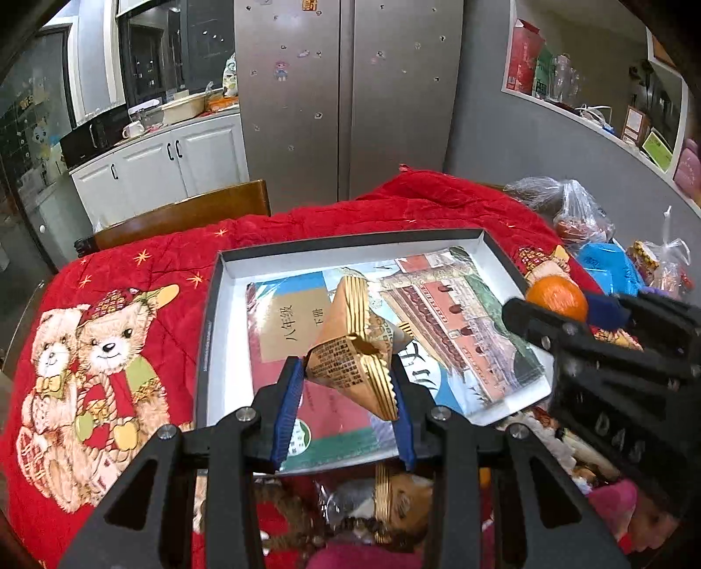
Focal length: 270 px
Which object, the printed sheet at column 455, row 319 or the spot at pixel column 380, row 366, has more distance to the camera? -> printed sheet at column 455, row 319
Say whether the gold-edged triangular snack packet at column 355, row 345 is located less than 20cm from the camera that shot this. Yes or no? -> yes
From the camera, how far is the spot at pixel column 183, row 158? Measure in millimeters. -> 1195
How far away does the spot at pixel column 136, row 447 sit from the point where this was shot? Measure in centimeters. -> 14.9
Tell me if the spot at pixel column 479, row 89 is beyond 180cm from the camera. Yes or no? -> no
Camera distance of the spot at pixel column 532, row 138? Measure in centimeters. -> 62.6
